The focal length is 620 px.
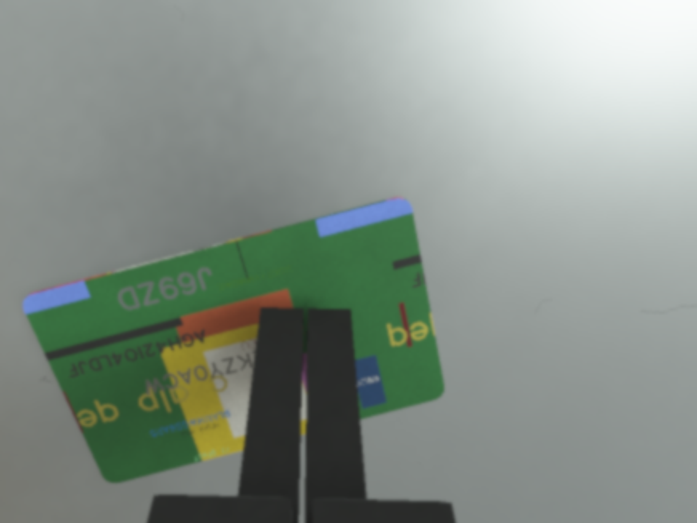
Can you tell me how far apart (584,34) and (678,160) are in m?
0.037

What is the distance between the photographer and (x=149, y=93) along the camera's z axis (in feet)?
0.381

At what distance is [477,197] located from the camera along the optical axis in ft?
0.450

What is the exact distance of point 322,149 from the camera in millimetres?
127

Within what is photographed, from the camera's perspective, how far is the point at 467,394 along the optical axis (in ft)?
0.522

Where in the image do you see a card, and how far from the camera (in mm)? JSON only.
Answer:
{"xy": [195, 335], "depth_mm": 138}

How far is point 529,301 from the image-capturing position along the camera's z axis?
151mm

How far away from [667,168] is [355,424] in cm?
9.1

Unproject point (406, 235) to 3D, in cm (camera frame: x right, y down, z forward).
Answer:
(1.3, -0.6, 13.7)

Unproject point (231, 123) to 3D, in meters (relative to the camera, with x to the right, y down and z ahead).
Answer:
(-0.023, -0.027, 0.121)

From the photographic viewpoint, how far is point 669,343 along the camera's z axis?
163mm

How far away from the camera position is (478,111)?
12.9 centimetres

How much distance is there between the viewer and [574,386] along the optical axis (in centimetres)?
16.4
